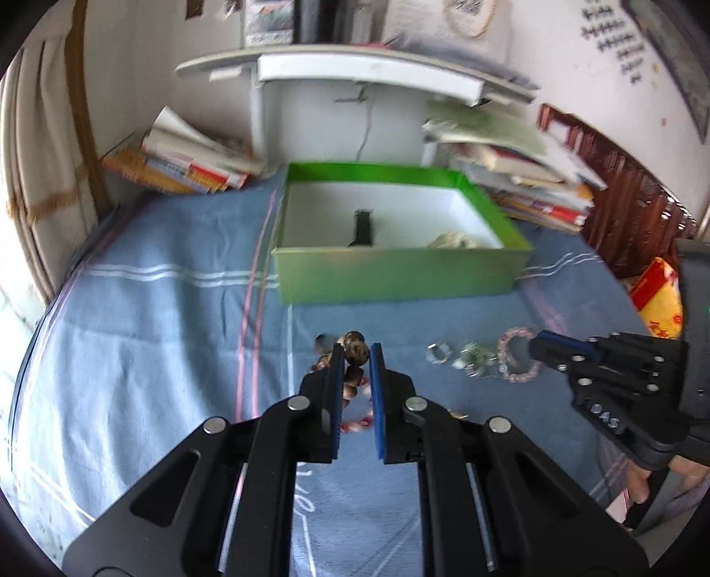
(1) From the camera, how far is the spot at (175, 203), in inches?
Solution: 15.4 in
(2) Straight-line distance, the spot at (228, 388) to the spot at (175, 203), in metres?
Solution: 0.363 m
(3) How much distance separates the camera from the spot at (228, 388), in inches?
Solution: 8.0 in
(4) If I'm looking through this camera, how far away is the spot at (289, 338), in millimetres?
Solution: 246 mm
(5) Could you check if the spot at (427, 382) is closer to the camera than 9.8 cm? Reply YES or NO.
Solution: NO
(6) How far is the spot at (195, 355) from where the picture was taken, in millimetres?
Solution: 214 mm
